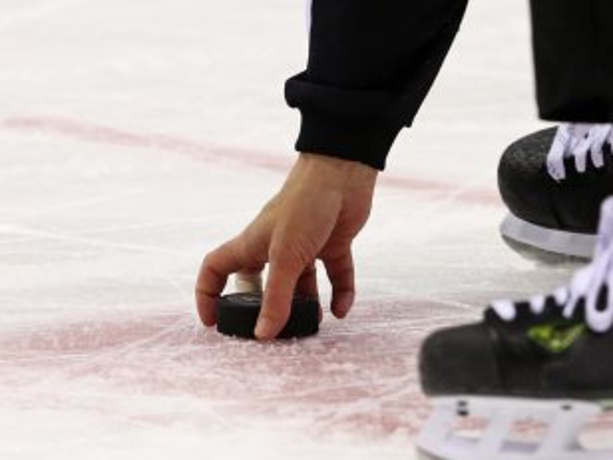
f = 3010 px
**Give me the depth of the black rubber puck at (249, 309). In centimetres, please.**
240.0 cm

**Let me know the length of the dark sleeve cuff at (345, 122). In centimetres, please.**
9.2 cm

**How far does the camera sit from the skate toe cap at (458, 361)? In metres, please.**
1.975 m

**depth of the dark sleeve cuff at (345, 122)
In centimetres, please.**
234.3 cm

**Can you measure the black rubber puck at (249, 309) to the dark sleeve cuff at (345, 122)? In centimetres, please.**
17.6 cm

